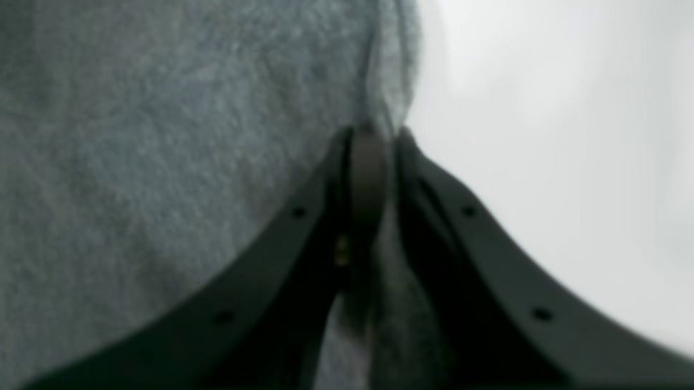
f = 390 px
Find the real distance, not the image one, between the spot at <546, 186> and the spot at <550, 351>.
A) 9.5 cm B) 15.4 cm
A

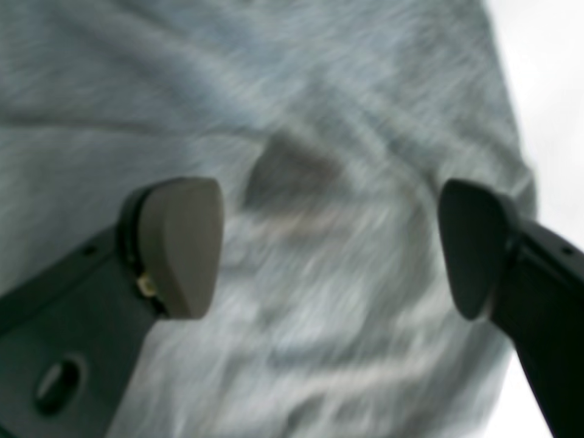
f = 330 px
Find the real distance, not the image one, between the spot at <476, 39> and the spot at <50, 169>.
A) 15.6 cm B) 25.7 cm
B

